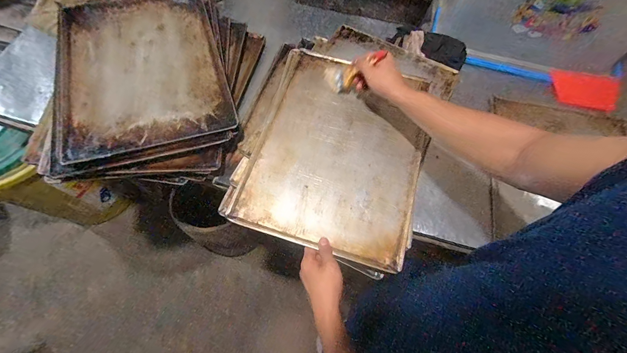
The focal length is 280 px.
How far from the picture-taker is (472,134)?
1.480ft

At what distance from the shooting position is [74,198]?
117.8 cm

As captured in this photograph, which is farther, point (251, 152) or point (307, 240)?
point (251, 152)

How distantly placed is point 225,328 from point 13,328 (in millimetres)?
821

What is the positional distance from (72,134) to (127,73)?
0.18 m

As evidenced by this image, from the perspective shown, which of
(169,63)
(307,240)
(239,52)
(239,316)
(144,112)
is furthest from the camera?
(239,316)

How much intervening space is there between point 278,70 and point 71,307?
1372 mm

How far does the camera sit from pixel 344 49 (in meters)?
0.71

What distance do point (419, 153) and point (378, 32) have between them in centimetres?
45.3

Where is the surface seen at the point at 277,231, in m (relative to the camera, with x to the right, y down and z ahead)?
(-0.066, 0.100, 0.519)

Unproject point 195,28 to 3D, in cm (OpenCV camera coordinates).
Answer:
(-28.6, -36.0, 69.1)

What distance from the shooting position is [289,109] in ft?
2.05

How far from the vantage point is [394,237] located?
0.53 m

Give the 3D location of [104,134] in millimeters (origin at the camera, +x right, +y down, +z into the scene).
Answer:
(-404, -80, 548)

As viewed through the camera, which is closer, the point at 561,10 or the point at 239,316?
the point at 561,10

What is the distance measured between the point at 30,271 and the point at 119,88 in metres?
1.23

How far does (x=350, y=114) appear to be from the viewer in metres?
0.63

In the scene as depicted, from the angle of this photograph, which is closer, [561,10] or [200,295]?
[561,10]

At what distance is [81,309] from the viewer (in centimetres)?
124.3

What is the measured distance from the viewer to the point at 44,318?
3.895 ft

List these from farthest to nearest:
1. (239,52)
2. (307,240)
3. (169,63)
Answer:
(239,52), (169,63), (307,240)

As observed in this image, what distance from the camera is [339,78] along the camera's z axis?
63.6 centimetres

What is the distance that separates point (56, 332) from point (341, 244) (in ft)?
4.53
